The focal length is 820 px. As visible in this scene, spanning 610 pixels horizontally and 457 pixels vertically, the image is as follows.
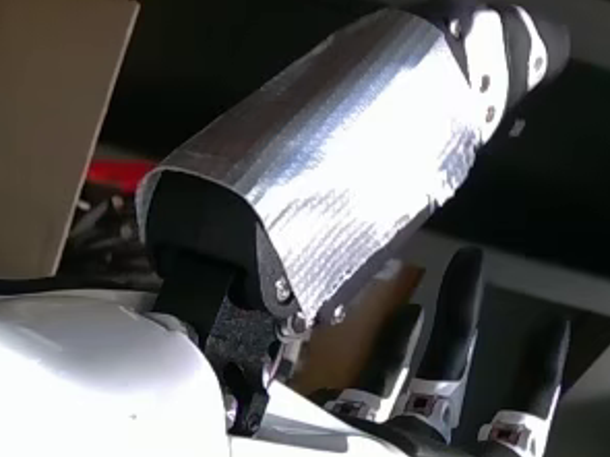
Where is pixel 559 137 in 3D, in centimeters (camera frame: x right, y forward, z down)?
(85.6, 265.0, -30.6)

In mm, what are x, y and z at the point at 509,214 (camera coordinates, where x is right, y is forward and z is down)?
(767, 2979, -54)

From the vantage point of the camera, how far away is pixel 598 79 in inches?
95.36

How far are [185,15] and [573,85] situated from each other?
1.225m

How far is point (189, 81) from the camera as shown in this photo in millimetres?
2706

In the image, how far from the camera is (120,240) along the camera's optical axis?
1.374m

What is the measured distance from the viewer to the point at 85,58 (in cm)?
50.4

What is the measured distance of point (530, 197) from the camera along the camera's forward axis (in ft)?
9.507

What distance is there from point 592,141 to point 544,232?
1.624ft

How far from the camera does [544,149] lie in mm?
2706

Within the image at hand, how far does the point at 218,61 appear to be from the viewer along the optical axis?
264.0cm

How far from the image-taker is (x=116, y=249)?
137.0 cm

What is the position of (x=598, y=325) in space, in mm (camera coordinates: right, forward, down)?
(1223, 3287, 407)

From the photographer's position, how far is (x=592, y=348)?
338.8 centimetres
